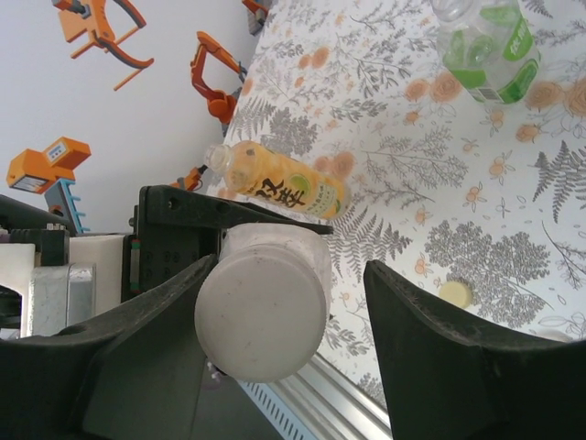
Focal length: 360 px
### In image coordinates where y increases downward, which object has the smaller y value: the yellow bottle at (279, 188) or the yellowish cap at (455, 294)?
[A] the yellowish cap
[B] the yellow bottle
[B] the yellow bottle

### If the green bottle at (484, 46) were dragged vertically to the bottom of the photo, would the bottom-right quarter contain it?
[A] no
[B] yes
[B] yes

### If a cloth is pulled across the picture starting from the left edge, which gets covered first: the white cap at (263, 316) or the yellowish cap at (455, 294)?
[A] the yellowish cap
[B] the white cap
[B] the white cap

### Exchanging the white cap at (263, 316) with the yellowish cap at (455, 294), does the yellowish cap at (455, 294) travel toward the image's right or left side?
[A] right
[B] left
[B] left

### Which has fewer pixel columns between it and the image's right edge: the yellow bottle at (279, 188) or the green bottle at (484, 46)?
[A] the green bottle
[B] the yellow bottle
[A] the green bottle

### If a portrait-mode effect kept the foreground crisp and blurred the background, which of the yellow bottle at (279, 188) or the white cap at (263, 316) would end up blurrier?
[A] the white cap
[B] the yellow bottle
[B] the yellow bottle

